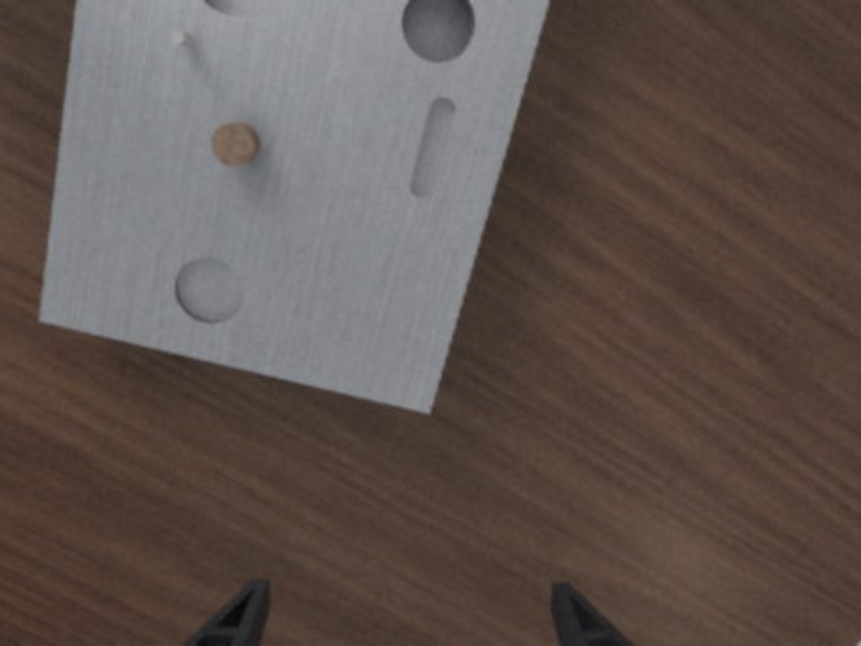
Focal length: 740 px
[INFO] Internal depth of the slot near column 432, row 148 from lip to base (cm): 0.4 cm
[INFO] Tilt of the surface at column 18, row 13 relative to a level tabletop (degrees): 0 degrees
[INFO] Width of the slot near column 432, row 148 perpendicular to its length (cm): 1.0 cm
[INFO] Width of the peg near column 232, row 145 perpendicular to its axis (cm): 1.5 cm
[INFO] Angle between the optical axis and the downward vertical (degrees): 17 degrees
